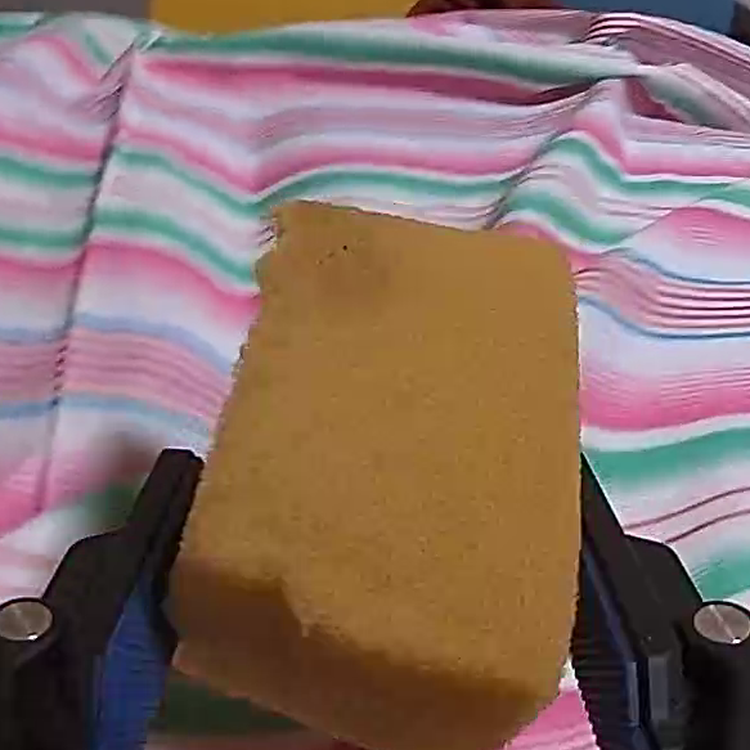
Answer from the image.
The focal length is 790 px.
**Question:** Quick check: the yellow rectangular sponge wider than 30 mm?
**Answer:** yes

